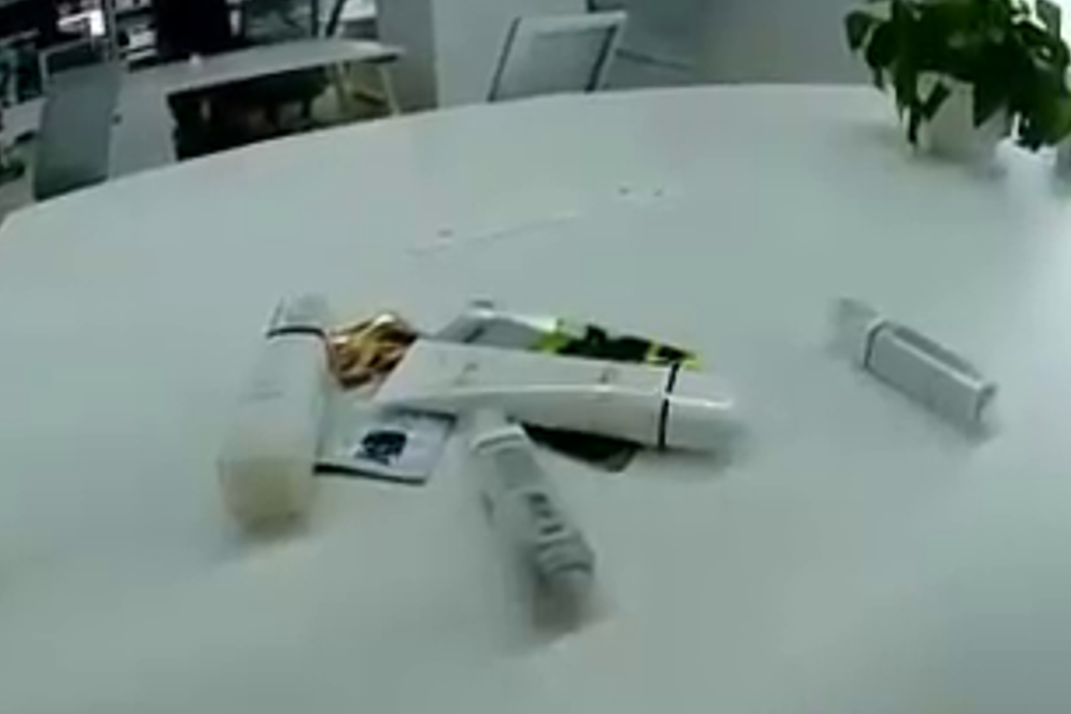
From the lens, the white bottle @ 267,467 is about 32.4 cm away.
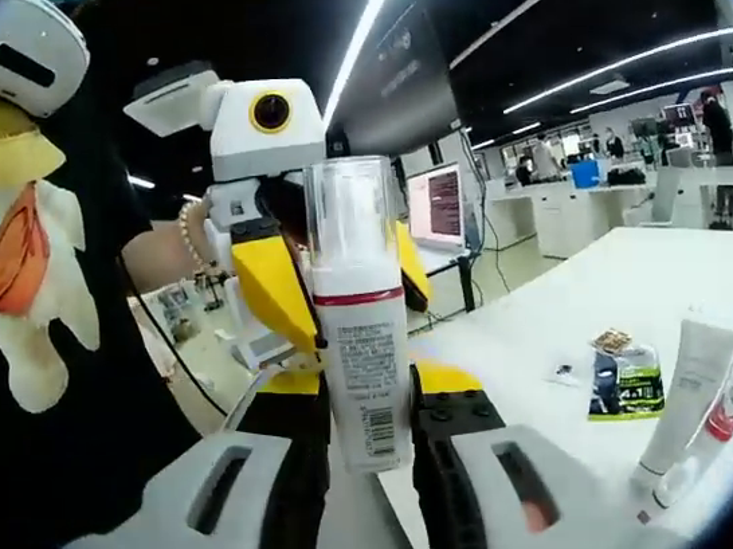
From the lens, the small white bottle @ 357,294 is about 8.2 cm away.
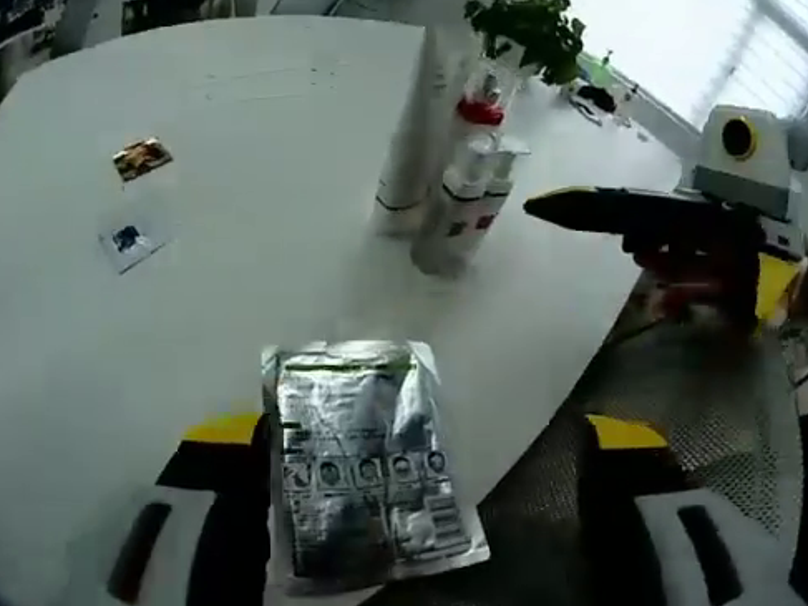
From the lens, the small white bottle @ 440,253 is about 28.7 cm away.
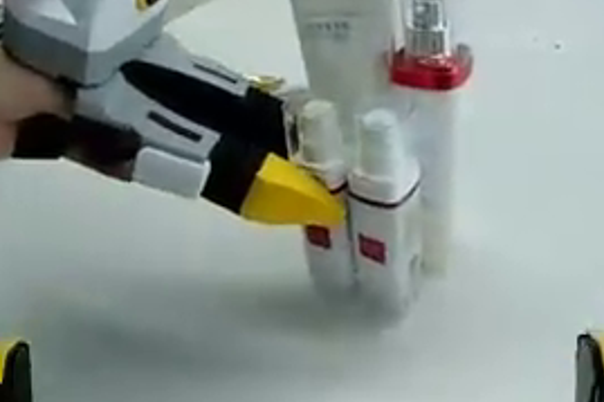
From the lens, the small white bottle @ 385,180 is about 20.5 cm away.
